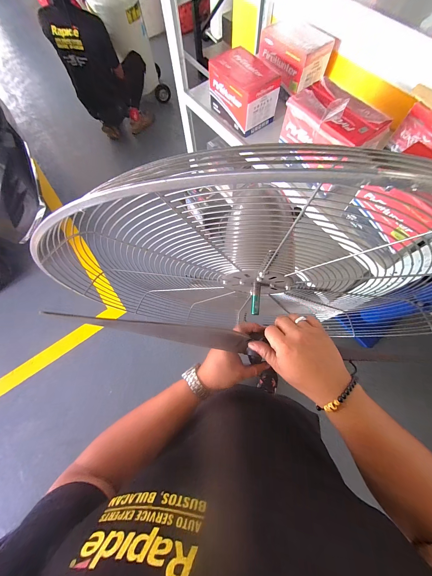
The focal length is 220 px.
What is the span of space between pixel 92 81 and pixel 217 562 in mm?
2438

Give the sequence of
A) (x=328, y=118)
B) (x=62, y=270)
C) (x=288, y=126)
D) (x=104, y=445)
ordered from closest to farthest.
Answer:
(x=104, y=445) < (x=62, y=270) < (x=328, y=118) < (x=288, y=126)

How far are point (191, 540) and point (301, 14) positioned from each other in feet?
5.941

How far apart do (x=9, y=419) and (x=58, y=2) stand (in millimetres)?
2432

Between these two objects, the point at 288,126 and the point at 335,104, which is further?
the point at 288,126

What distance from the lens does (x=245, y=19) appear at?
4.214 ft

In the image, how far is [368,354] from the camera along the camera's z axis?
1.647 m

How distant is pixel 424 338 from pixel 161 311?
174.5 cm

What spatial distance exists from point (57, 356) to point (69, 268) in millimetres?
1481

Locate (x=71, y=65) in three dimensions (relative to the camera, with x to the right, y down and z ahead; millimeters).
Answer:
(-966, -1480, 1465)

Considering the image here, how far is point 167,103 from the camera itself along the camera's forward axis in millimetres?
2081

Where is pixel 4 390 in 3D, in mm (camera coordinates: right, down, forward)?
(-1372, 667, 1424)

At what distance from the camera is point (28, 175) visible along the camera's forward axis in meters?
1.428

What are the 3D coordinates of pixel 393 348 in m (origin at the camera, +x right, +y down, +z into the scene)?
(1.255, 0.430, 1.552)

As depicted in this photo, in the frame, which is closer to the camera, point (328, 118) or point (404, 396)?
point (328, 118)

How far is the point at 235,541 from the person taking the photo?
0.361m

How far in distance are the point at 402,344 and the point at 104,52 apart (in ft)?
9.467

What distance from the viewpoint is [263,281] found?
1.408ft

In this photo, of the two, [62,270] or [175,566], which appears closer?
[175,566]

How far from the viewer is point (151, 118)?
203.3 cm

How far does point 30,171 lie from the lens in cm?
148.3

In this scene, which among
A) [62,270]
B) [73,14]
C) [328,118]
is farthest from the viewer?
[73,14]

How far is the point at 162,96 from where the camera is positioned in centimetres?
202.1
